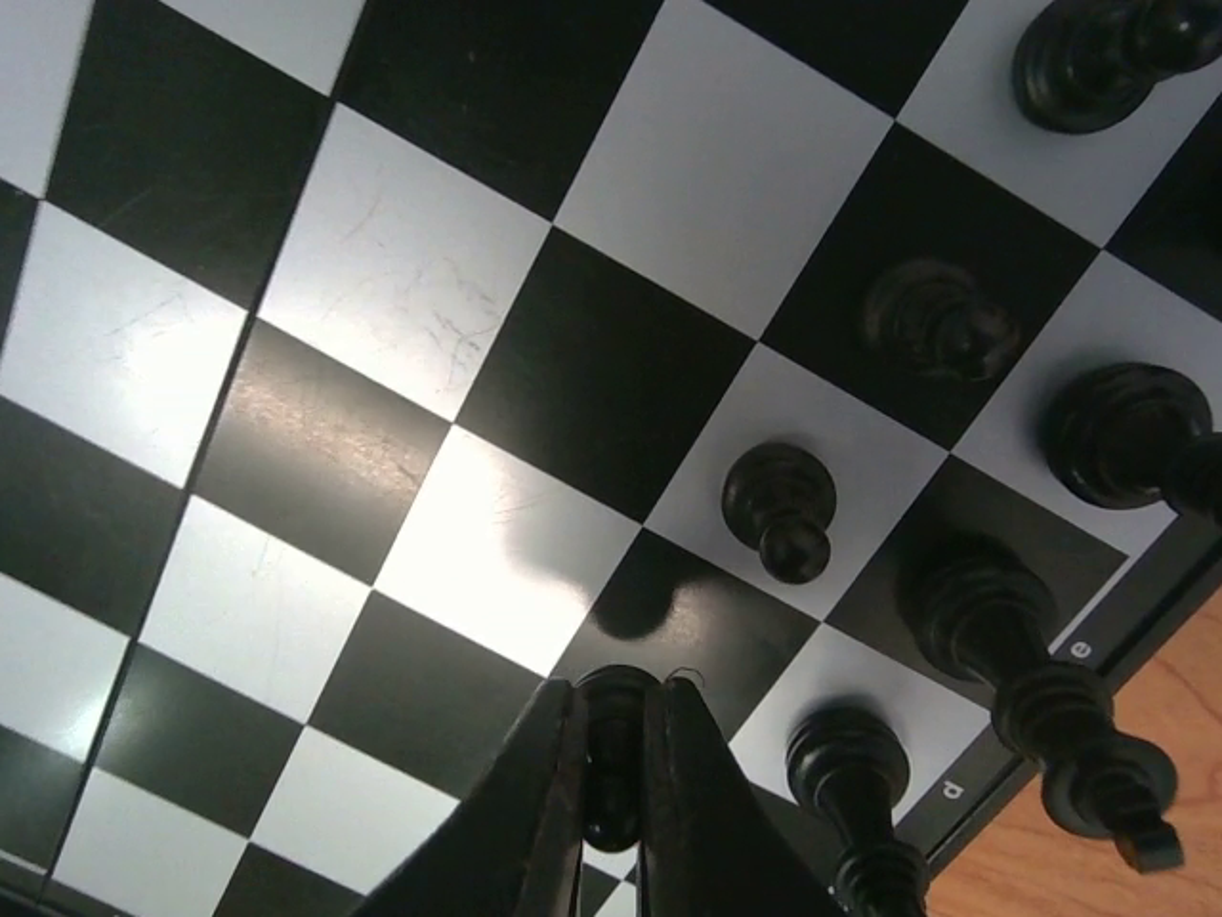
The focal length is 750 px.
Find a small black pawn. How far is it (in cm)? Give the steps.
Position in the image: (611, 803)
Edges: (617, 665), (617, 853)
Size in pixels = 853 - 665 = 188 px
Actual size ~ 2.3 cm
Depth = focal length * actual size / size in pixels = 750 * 2.3 / 188 = 9.2 cm
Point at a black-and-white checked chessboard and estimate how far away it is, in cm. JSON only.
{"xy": [421, 268], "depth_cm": 10.2}
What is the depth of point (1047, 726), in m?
0.082
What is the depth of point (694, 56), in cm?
9.1
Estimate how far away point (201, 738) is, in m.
0.132
